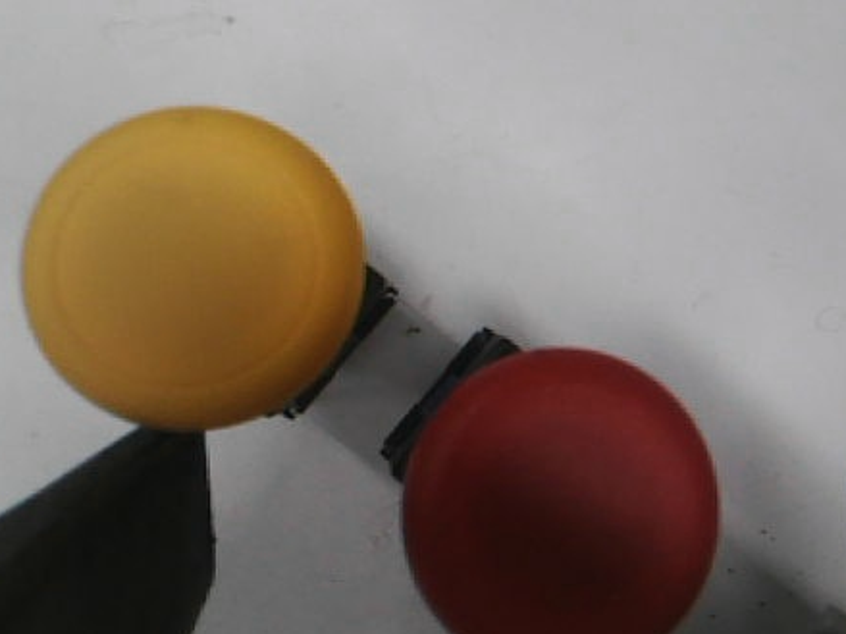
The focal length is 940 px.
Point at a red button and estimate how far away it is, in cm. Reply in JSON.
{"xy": [561, 511], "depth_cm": 11.1}
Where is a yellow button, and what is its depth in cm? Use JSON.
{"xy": [195, 266], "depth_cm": 10.9}
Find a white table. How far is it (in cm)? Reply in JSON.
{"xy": [685, 76], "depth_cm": 19.9}
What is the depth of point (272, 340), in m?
0.109
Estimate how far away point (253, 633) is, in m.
0.177
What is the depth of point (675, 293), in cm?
19.3
